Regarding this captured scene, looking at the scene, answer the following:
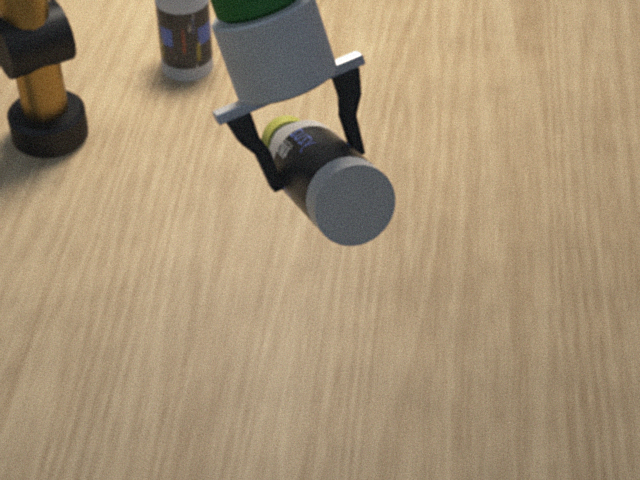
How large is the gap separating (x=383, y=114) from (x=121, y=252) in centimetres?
31.1

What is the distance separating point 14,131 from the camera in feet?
3.811

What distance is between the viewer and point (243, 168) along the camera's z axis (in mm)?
1165

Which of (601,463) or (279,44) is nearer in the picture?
(279,44)

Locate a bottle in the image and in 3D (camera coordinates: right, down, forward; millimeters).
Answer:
[330,180], at (5, -31, 627)

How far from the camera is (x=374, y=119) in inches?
48.02

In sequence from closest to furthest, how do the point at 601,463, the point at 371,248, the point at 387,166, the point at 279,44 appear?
the point at 279,44, the point at 601,463, the point at 371,248, the point at 387,166

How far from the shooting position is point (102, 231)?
1.102 metres

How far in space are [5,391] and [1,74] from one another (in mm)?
432

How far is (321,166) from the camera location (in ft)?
2.102

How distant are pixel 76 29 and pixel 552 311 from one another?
62.4 centimetres

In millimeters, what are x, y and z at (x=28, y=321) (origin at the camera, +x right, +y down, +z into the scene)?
(-244, 68, 1022)

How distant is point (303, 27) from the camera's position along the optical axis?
0.635 metres

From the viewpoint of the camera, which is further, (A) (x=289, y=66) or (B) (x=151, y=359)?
(B) (x=151, y=359)

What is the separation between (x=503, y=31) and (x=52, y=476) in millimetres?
707

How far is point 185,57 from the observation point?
1.245m

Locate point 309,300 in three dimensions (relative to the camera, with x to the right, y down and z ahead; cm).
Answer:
(-0.9, 5.1, 103.9)

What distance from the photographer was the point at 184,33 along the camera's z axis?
1.225 metres
